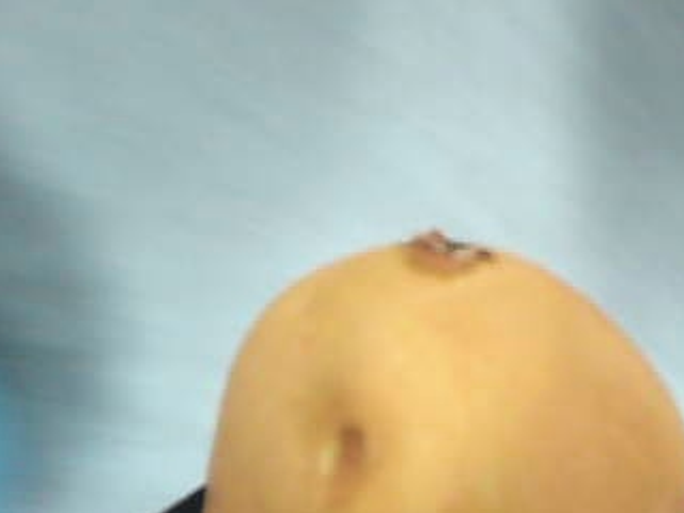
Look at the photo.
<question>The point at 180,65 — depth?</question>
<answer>approx. 254 mm</answer>
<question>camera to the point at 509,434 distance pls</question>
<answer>approx. 84 mm</answer>
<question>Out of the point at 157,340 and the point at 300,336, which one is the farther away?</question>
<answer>the point at 157,340</answer>
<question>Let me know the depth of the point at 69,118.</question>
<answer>approx. 266 mm</answer>
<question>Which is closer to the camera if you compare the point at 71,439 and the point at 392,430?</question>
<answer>the point at 392,430</answer>
